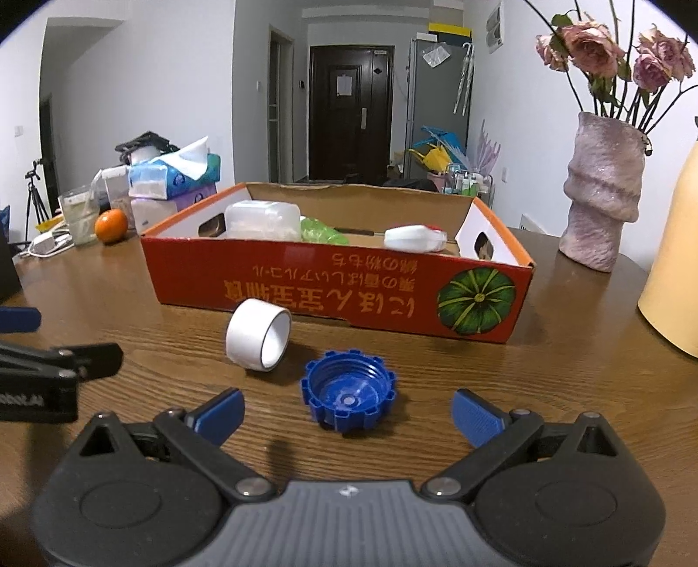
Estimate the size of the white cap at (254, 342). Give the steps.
Physical size ≈ 4.5 cm
Opposite edges: (246, 369), (268, 302)
Apparent size = sqrt((268 - 246)^2 + (369 - 302)^2) = 71 px
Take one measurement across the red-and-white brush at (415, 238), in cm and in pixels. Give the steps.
Physical size ≈ 1.6 cm
Opposite edges: (414, 253), (416, 225)
Apparent size = sqrt((416 - 414)^2 + (253 - 225)^2) = 28 px
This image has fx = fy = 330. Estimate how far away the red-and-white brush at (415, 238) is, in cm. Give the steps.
Distance from the camera = focal length * physical size / apparent size = 330 * 1.6 / 28 = 18.9 cm
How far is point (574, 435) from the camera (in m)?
0.067
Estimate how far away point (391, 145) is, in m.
4.120
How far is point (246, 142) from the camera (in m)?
2.585
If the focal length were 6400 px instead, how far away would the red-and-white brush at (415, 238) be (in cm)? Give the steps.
Distance from the camera = focal length * physical size / apparent size = 6400 * 1.6 / 28 = 365.7 cm
